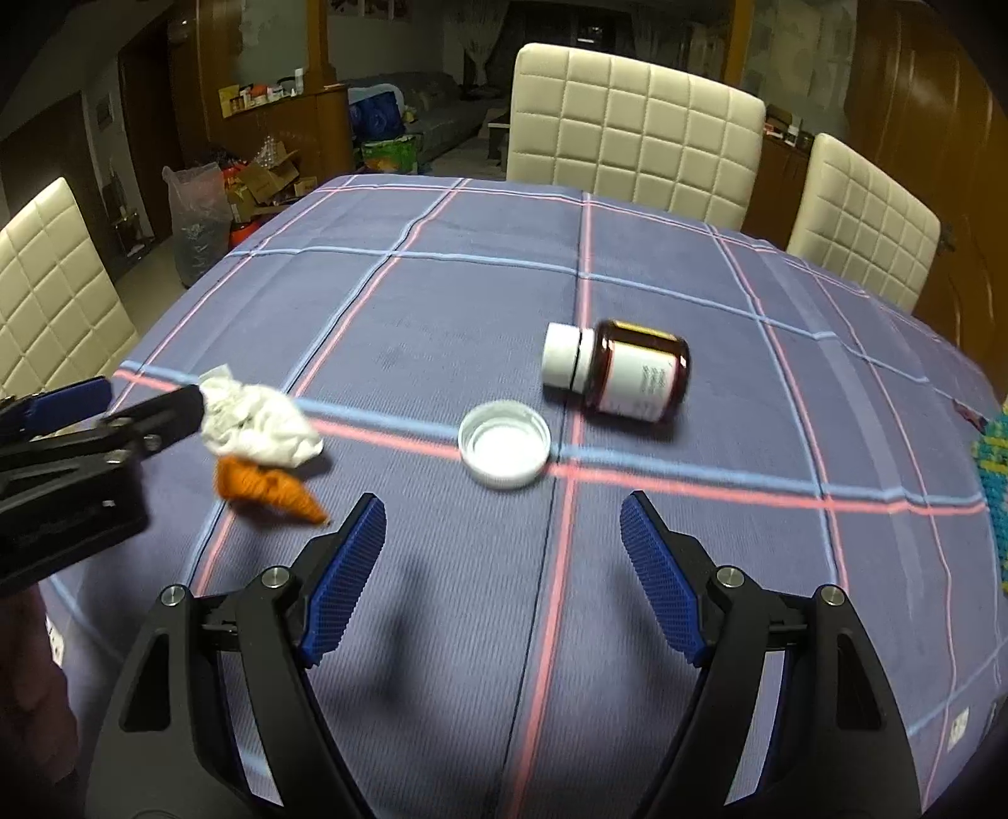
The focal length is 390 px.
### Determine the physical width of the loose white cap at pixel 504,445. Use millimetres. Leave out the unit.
41

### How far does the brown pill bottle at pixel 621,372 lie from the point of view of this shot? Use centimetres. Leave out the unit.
16.1

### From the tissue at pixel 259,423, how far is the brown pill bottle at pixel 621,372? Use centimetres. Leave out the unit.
15.9

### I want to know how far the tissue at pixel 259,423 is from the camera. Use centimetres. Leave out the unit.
14.5

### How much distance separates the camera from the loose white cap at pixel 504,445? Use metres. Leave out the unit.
0.169

